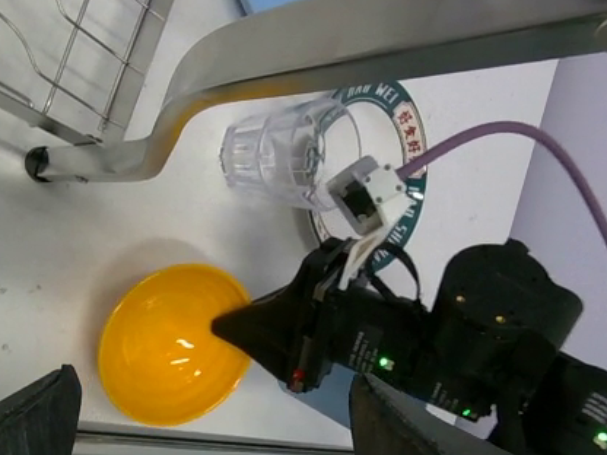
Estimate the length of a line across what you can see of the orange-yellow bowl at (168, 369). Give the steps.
Physical span ≈ 12.1 cm
Opposite edges: (173, 267), (173, 425)
Apparent span = 425 − 267 = 158 px
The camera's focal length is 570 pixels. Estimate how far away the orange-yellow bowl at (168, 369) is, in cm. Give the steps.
Distance from the camera = focal length × physical span / apparent span = 570 × 12.1 / 158 = 43.7 cm
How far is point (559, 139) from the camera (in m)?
0.89
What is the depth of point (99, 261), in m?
0.42
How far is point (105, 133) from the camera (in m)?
0.41
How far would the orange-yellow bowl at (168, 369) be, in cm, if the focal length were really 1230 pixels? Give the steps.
Distance from the camera = focal length × physical span / apparent span = 1230 × 12.1 / 158 = 94.2 cm
